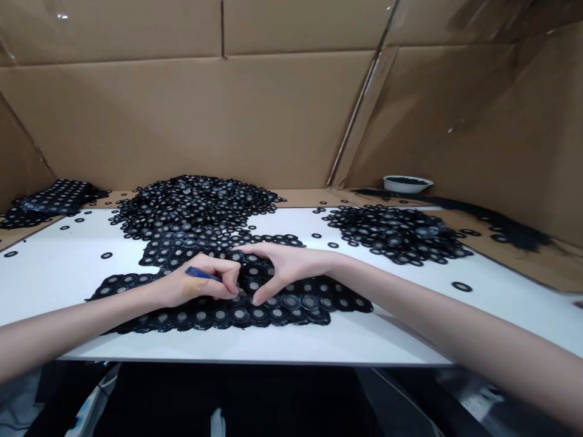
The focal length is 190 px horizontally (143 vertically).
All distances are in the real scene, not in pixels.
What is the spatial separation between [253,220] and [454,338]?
1.140ft

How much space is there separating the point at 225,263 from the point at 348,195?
554 mm

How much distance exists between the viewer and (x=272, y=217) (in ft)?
1.602

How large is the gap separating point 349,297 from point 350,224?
229 millimetres

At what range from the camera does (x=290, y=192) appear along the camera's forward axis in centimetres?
66.7

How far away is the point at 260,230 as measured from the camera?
0.418 m

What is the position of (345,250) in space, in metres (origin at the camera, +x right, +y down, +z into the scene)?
(0.091, 0.079, 0.407)

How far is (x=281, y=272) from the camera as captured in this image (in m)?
0.235

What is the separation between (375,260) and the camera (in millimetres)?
391

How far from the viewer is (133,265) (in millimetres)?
250

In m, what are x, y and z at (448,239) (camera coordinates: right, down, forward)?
(0.258, 0.048, 0.456)

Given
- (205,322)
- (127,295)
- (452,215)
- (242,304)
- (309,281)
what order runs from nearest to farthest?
(127,295) < (205,322) < (242,304) < (309,281) < (452,215)

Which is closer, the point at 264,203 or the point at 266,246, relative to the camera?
the point at 266,246

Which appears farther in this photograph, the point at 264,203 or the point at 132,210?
the point at 264,203

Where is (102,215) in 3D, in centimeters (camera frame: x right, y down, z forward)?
(-47.9, -1.0, 36.5)

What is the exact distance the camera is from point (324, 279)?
0.921ft

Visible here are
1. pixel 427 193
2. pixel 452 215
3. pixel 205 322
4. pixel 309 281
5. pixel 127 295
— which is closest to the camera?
pixel 127 295

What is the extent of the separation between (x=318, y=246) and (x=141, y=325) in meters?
0.324

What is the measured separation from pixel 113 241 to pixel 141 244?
66 mm

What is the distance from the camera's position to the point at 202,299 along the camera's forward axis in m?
0.224

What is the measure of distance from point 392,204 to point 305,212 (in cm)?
24.8

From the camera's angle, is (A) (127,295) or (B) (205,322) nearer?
(A) (127,295)

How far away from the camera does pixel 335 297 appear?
27.6 centimetres
